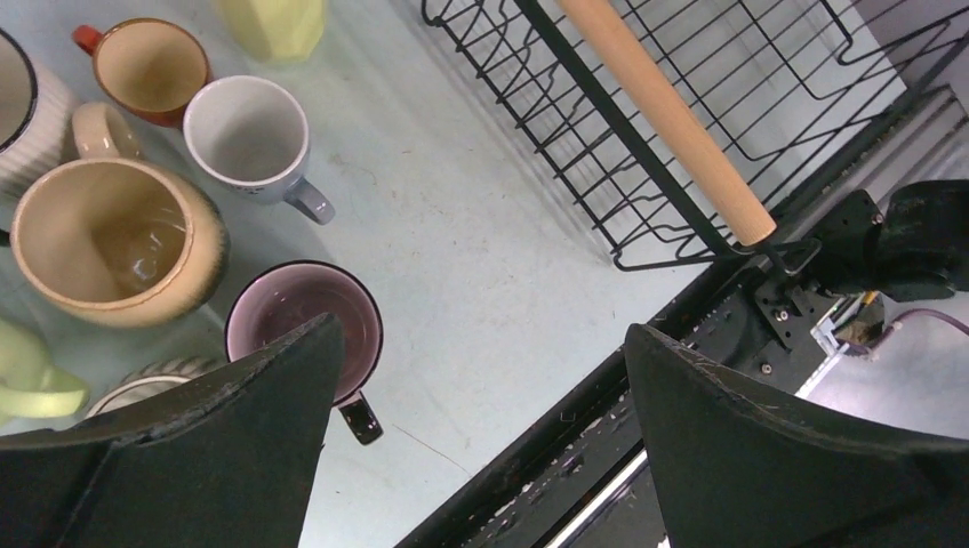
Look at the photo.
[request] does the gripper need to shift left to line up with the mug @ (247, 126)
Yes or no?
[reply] Yes.
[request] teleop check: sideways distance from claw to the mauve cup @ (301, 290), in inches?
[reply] Left: 4.5 inches.
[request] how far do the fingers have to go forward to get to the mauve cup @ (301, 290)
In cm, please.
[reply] 10.6 centimetres.
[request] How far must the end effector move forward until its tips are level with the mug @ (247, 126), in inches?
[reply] 8.3 inches.
